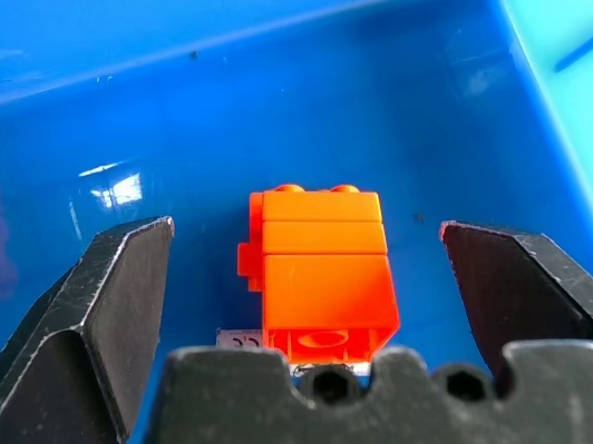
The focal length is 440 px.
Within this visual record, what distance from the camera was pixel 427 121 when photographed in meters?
0.156

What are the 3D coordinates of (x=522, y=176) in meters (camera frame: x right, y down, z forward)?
(0.075, -0.015, 0.150)

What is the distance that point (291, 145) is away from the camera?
0.495 ft

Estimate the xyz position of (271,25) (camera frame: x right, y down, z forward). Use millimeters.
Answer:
(-9, -69, 153)

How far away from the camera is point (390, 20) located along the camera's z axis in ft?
0.529

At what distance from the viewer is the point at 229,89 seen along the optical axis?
0.501 feet

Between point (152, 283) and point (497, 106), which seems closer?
point (152, 283)

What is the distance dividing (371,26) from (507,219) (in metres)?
0.083

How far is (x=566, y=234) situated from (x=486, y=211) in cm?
2.5

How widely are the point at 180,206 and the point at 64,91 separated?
0.187 ft

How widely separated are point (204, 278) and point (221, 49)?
8.0 cm

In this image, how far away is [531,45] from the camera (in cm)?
15.4

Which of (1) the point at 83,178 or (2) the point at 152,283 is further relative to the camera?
(1) the point at 83,178

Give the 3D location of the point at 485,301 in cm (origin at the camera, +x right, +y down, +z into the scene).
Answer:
(3.9, 1.6, 9.3)

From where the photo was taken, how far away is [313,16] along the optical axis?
155mm

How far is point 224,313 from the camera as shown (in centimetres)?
13.8

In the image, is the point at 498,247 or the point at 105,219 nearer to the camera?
the point at 498,247

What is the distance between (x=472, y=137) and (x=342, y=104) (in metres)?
0.046

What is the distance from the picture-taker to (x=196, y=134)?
0.149m

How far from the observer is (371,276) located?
0.102 m

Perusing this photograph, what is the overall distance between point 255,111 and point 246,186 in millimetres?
27
